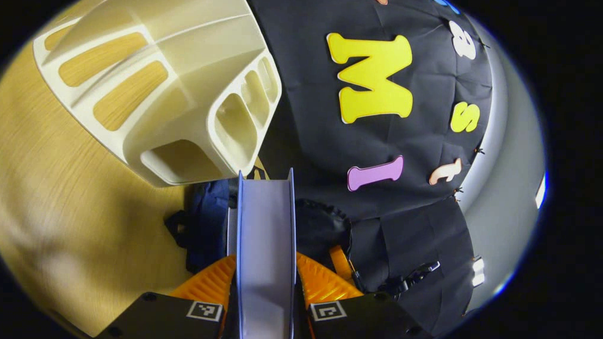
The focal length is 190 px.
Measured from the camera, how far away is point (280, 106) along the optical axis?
1.748 feet

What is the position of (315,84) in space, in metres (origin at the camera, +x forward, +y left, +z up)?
(0.494, -0.050, 0.277)

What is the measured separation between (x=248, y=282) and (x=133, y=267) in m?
0.189

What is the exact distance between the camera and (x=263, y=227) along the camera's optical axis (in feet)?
0.364

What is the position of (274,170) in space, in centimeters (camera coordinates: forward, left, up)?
(75.6, 10.8, -0.5)

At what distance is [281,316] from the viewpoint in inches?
3.15

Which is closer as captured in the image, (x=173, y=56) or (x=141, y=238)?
(x=141, y=238)

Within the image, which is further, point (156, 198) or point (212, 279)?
point (156, 198)

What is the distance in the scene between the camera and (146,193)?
18.8 centimetres

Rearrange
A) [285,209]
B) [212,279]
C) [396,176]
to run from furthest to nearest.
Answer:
[396,176]
[285,209]
[212,279]

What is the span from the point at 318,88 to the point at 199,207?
1.535ft

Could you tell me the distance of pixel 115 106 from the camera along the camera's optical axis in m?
0.130

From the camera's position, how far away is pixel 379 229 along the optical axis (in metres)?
0.875

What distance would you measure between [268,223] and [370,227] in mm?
884

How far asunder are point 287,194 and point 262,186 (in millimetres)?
18

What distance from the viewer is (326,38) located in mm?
378

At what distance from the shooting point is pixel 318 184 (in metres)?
0.827

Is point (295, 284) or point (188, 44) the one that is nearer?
point (295, 284)

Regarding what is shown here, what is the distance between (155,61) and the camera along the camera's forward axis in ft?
0.609

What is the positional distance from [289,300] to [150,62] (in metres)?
0.370

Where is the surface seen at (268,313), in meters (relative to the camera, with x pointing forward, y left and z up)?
(0.080, 0.014, -0.097)

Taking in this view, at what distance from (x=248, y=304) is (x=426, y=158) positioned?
0.895 meters

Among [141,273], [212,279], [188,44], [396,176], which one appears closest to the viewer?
[212,279]
